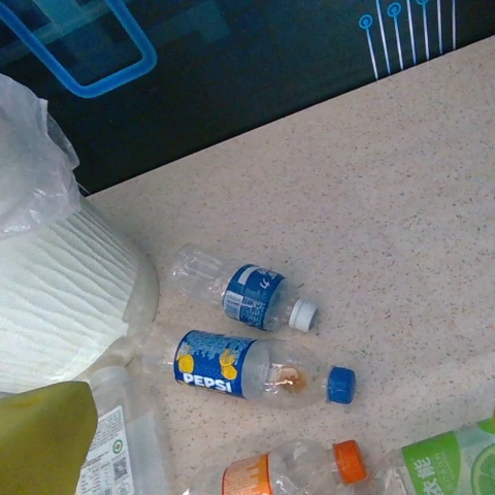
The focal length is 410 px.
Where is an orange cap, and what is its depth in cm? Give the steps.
Pixel: (345, 451)
Edge pixels: (337, 466), (361, 459)
Size in the image = sqrt((361 - 337)**2 + (466 - 459)**2) = 25 px
Physical size ~ 1.9 cm
Distance = focal length * physical size / size in the image = 410 * 1.9 / 25 = 31.2 cm
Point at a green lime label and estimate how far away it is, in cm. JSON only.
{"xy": [463, 461], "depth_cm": 27.5}
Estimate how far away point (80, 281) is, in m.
0.394
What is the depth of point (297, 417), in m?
0.385
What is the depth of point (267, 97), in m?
0.580
